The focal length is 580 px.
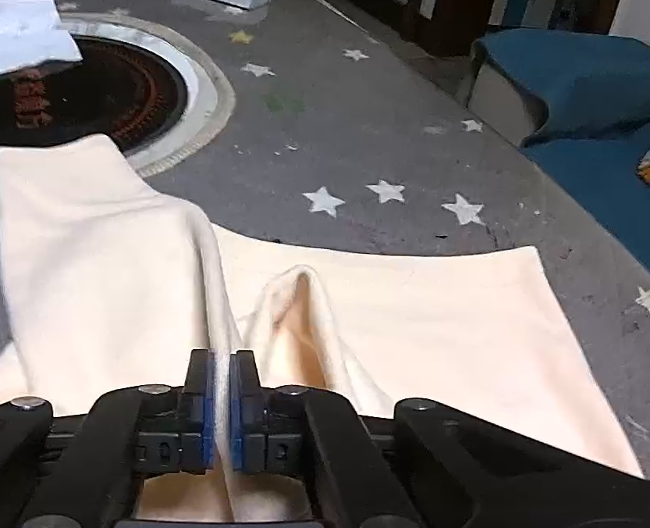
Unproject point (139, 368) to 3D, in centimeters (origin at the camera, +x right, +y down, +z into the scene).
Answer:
(-6.4, 3.7, 19.5)

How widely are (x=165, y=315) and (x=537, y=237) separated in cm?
24.9

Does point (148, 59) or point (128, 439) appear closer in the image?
point (128, 439)

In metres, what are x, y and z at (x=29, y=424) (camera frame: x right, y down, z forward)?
(-0.046, 0.027, 0.082)

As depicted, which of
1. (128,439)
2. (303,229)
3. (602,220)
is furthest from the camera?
(602,220)

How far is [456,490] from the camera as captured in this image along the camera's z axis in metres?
0.073

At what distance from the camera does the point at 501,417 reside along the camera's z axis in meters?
0.233

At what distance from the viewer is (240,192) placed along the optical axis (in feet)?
1.080

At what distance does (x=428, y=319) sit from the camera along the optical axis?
271 mm

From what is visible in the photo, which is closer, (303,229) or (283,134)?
(303,229)

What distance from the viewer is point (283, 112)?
1.350 feet

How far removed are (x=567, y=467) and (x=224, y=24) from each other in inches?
21.22

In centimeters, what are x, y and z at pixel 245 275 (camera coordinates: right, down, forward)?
(-3.7, 0.5, 26.6)

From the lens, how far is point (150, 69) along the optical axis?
43.4 cm

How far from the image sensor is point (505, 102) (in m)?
1.174

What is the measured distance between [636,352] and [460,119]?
24.8 cm

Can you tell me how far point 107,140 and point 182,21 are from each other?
252mm

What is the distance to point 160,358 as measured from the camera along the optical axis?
0.199 meters

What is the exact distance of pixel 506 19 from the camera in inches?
111.75

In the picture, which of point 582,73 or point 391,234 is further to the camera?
point 582,73

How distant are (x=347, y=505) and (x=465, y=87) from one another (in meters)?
1.335

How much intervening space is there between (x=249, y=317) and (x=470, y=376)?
10.1 cm

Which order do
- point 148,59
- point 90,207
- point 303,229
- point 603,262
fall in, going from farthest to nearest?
point 148,59
point 603,262
point 303,229
point 90,207
